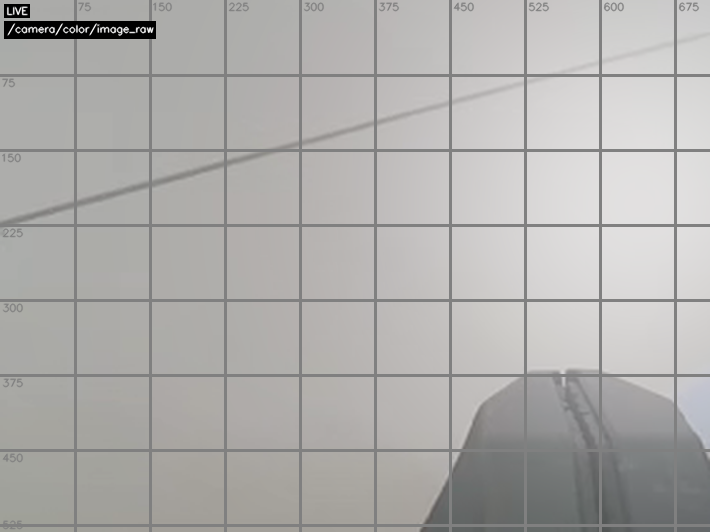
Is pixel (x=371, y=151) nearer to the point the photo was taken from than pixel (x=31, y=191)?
No.
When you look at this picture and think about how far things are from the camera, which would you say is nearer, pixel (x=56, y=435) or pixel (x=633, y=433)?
pixel (x=633, y=433)
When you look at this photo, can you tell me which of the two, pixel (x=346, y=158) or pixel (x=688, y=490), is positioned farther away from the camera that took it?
pixel (x=346, y=158)
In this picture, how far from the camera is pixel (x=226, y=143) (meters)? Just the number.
0.235
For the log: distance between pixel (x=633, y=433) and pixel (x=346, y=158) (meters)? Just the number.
0.170
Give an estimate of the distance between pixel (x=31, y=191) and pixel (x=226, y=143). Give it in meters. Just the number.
0.046
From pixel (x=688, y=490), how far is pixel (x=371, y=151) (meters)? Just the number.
0.180
